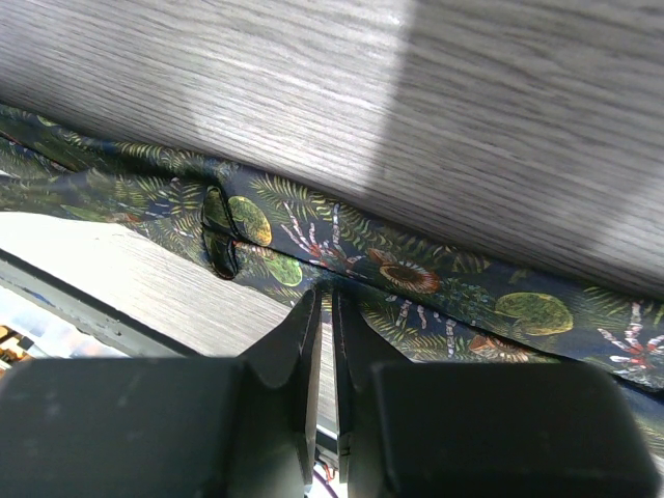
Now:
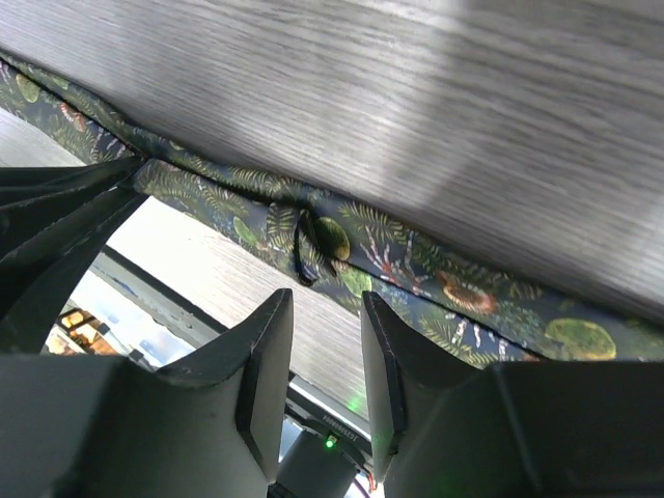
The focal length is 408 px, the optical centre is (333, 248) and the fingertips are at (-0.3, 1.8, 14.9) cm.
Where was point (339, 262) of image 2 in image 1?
[261, 248]
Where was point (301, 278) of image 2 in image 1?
[218, 270]
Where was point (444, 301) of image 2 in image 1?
[382, 283]
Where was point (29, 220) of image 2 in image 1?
out of view
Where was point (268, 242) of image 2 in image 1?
[173, 226]
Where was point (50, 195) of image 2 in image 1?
out of view
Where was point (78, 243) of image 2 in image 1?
out of view
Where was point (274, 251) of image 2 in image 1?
[181, 237]
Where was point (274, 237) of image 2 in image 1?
[179, 219]
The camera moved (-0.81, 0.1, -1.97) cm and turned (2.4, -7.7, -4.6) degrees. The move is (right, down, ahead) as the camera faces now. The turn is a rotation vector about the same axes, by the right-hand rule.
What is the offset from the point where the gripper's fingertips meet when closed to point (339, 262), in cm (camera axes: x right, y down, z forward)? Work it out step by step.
Same point in image 1: (261, 248)
Lens distortion: small
Corrected for the turn = (261, 248) rotated by (-2.4, 7.7, 4.6) degrees = (316, 261)
Parallax in x = 316 - 339 = -23 px
Pixels from centre = 316 - 333 = -17 px
Depth = (focal length · move right - pixels from centre · move ahead) / parallax = (408 · (-0.81) - (-17) · (-1.97)) / (-23) = (-330.48 - 33.49) / (-23) = -363.97 / (-23) = 15.8 cm
Right of the camera = (x - centre x) · depth / focal length = (339 - 333) · 15.8 / 408 = 0.2 cm
Down from the camera = (y - centre y) · depth / focal length = (262 - 248) · 15.8 / 408 = 0.5 cm
From the fingertips = (right, down, depth) - fingertips = (0.2, 0.5, 15.8) - (-0.3, 1.8, 14.9) = (0.5, -1.3, 0.9) cm
Between the fingers? no
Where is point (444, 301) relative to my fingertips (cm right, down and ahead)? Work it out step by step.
Same point in image 1: (382, 283)
Lens distortion: small
Corrected for the turn = (382, 283) rotated by (-2.4, 7.7, 4.6) degrees = (435, 308)
Parallax in x = 435 - 444 = -9 px, too small to triangulate
Depth ≈ 14.3 cm
Right of the camera = (x - centre x) · depth / focal length = (444 - 333) · 14.3 / 408 = 3.9 cm
Down from the camera = (y - centre y) · depth / focal length = (301 - 248) · 14.3 / 408 = 1.9 cm
From the fingertips = (right, down, depth) - fingertips = (3.9, 1.9, 14.3) - (-0.3, 1.8, 14.9) = (4.2, 0.1, -0.6) cm
Between the fingers? maybe
